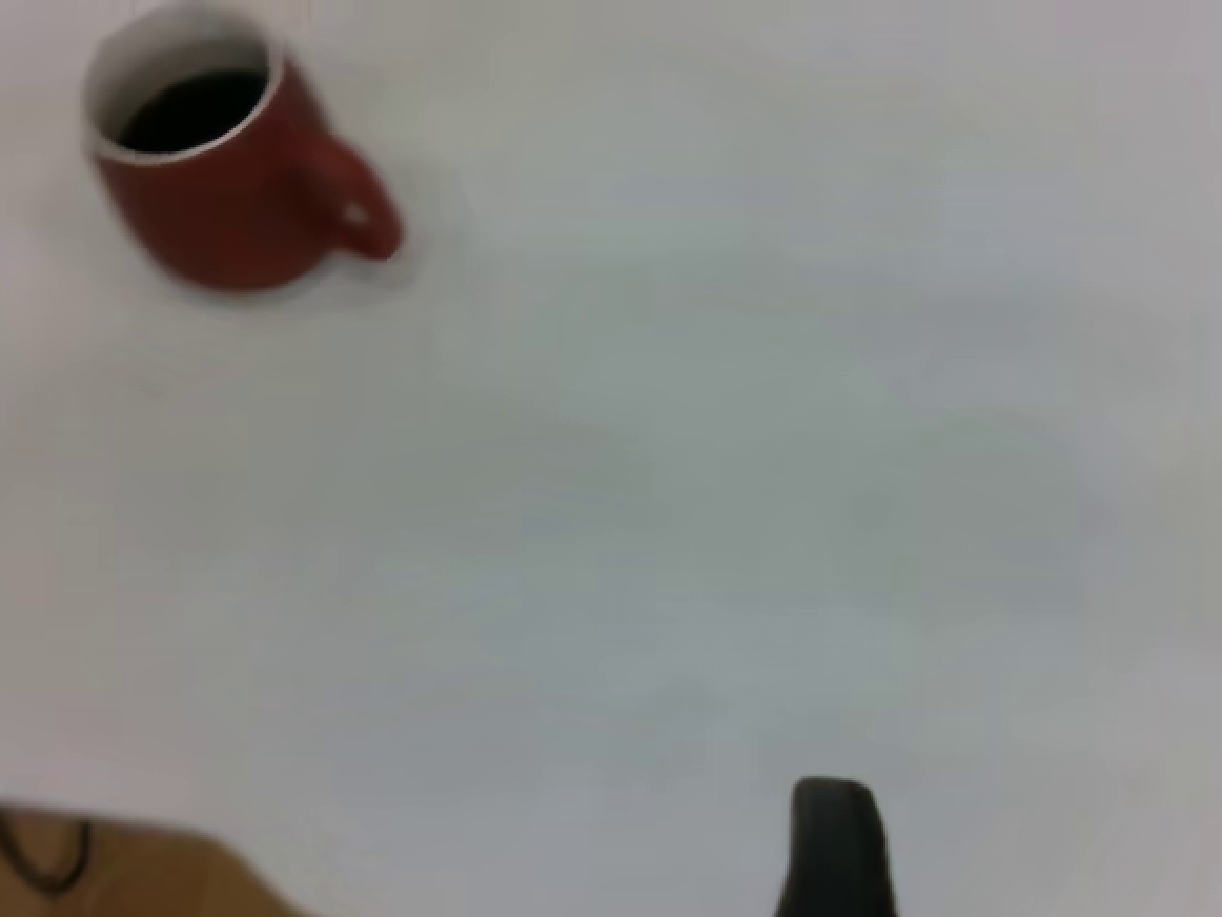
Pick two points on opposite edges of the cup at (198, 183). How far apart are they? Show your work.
Physical size: about 9.3 cm
Opposite edges: (133, 230), (316, 99)
Apparent size = sqrt((316 - 133)^2 + (230 - 99)^2) = 225 px
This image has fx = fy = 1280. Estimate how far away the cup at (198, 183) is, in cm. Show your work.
Distance = focal length * physical size / apparent size = 1280 * 9.3 / 225 = 52.9 cm
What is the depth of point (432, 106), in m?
0.603
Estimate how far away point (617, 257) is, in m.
0.568
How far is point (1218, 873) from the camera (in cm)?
46.0
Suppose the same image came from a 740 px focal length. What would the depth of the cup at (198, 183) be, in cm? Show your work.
Distance = focal length * physical size / apparent size = 740 * 9.3 / 225 = 30.6 cm
